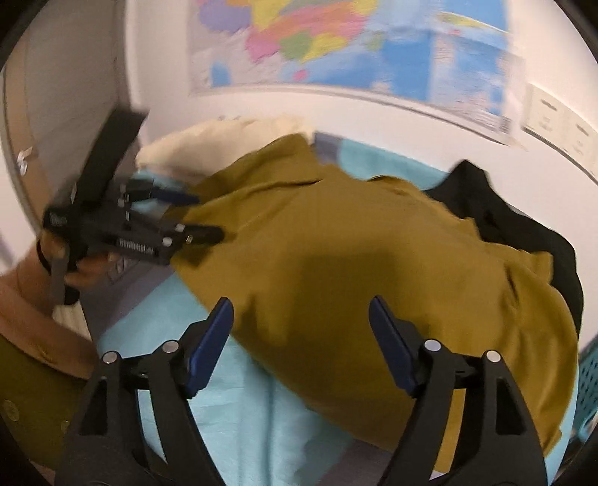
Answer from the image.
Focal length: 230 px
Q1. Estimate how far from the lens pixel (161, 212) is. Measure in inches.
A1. Depth: 13.2 inches.

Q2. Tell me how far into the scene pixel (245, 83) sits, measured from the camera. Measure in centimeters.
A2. Roughly 49.6 centimeters.

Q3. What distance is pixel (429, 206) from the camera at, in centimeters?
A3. About 26.2 centimeters.

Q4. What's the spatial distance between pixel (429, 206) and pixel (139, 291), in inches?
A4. The distance is about 15.5 inches.

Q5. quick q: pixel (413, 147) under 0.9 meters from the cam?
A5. Yes

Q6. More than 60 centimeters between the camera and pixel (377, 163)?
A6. No

